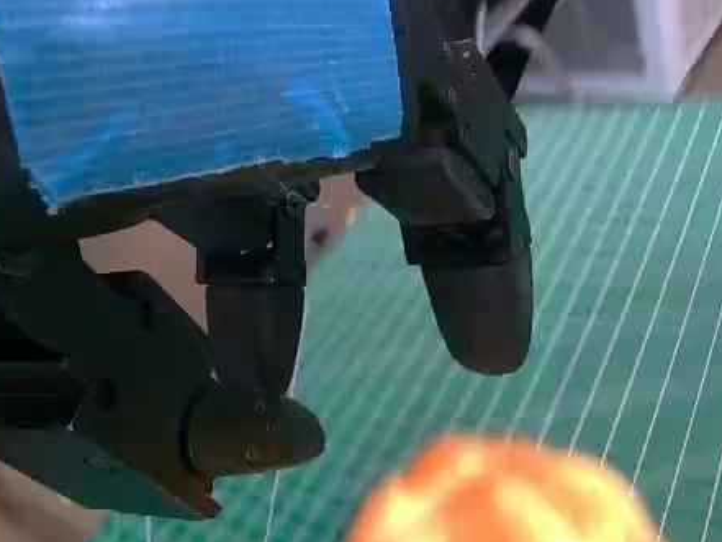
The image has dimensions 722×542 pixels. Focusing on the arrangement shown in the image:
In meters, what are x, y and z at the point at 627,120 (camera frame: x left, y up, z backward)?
(-0.128, 0.072, -0.300)

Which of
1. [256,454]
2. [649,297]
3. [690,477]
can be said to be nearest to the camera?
[256,454]

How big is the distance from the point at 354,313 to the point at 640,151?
145 mm

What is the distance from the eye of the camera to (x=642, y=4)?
1394mm

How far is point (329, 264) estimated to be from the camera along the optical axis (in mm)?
305

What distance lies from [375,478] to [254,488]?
1.78 inches

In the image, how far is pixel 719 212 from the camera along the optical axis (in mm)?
232

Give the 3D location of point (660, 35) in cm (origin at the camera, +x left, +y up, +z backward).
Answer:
(-68.5, 54.0, -142.0)

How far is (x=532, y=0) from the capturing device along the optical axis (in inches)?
50.46

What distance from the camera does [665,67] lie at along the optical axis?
4.805ft

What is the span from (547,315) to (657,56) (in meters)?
1.48

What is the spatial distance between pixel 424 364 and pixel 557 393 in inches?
2.01

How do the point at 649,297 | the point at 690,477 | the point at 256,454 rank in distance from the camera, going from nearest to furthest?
the point at 256,454
the point at 690,477
the point at 649,297

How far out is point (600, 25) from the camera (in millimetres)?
1493

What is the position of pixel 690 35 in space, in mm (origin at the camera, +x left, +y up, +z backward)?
(-804, 577, -1512)

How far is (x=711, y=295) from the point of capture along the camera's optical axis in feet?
0.68

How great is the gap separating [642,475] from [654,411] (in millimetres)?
21

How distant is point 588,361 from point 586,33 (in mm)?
1530

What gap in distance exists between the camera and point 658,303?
0.696ft

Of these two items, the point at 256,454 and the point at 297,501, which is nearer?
the point at 256,454

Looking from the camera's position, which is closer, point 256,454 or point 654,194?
point 256,454

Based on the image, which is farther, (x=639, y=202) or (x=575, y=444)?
(x=639, y=202)

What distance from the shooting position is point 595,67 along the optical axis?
5.178ft
